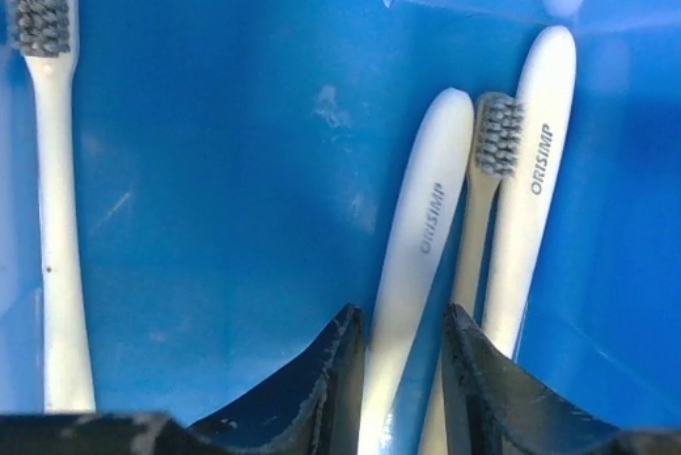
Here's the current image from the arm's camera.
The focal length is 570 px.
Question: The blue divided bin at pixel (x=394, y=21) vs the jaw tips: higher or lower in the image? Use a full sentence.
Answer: The blue divided bin at pixel (x=394, y=21) is higher in the image.

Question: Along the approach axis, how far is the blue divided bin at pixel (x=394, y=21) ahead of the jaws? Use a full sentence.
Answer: Depth-wise, along the approach, the blue divided bin at pixel (x=394, y=21) lies in front of the fingers by 4.4 centimetres.

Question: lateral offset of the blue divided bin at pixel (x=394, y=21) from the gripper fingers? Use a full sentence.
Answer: The lateral shift required before the jaws line up with the blue divided bin at pixel (x=394, y=21) is 0.2 centimetres left.

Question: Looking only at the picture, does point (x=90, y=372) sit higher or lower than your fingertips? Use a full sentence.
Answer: In the picture, point (x=90, y=372) appears lower than the fingertips.

